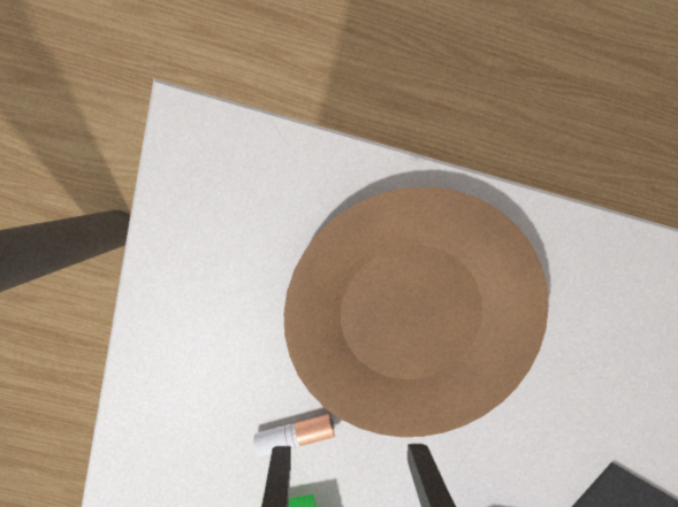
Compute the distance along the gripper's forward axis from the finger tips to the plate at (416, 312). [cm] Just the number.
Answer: 12.8
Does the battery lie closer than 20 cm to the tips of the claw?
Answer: yes
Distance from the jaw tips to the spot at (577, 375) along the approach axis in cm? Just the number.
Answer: 12.9
